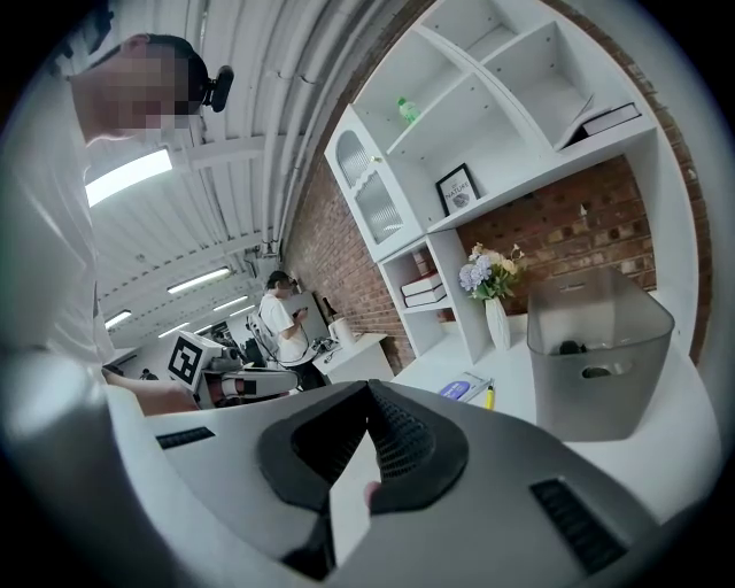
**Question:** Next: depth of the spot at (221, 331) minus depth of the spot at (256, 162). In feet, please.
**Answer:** 6.9 feet

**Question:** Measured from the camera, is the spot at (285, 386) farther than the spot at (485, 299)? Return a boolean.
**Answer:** false

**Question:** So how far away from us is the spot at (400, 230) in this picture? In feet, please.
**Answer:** 1.9 feet

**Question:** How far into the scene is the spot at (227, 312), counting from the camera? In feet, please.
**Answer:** 11.8 feet

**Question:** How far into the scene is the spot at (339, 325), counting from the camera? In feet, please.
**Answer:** 5.0 feet

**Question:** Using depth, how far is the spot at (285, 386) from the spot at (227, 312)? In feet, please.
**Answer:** 15.6 feet

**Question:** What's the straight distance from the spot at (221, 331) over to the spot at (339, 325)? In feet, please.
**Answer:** 13.1 feet

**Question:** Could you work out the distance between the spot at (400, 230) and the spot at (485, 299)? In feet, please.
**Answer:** 1.3 feet

